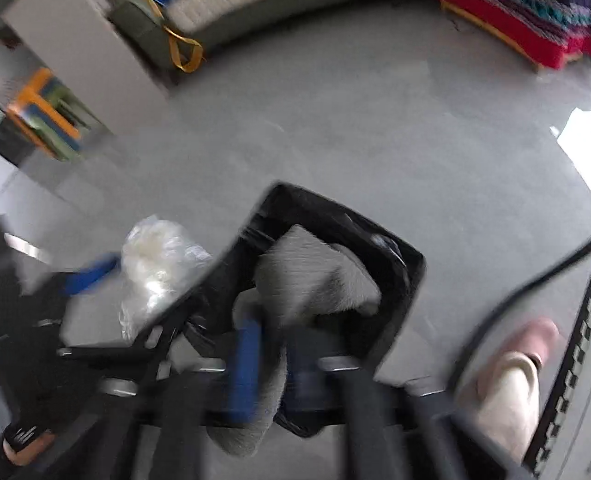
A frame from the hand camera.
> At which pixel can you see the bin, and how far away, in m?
(393, 297), 0.43 m
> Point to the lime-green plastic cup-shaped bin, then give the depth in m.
I don't see the lime-green plastic cup-shaped bin anywhere in the frame.
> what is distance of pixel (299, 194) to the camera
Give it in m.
0.52 m
